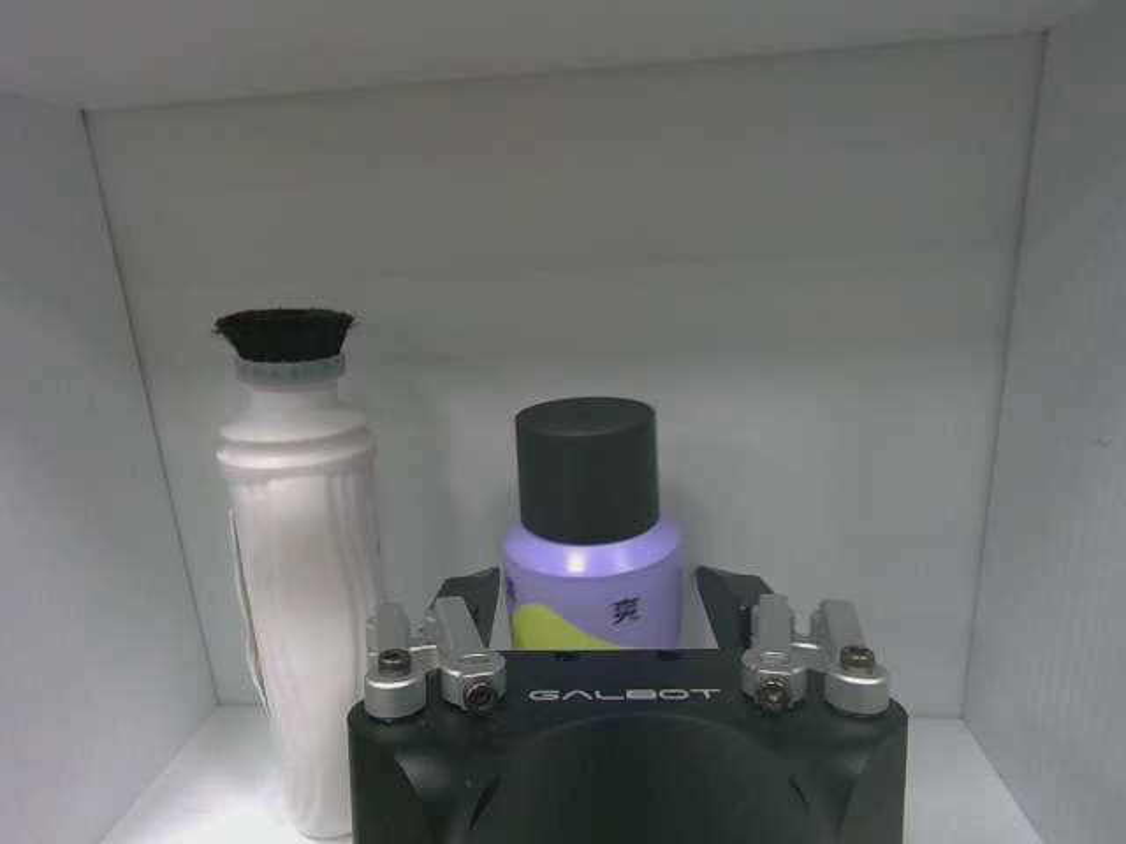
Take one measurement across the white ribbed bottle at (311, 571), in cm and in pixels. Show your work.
Physical span ~ 3.7 cm
Edge pixels: (240, 583), (378, 561)
Apparent span = sqrt((378 - 240)**2 + (583 - 561)**2) = 140 px
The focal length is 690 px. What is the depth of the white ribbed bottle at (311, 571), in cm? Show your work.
Depth = focal length * physical span / apparent span = 690 * 3.7 / 140 = 18.2 cm
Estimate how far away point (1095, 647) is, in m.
0.175
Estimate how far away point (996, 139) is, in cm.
19.4
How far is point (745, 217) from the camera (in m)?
0.206
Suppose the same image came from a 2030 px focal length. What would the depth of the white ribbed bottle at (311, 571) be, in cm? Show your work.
Depth = focal length * physical span / apparent span = 2030 * 3.7 / 140 = 53.6 cm
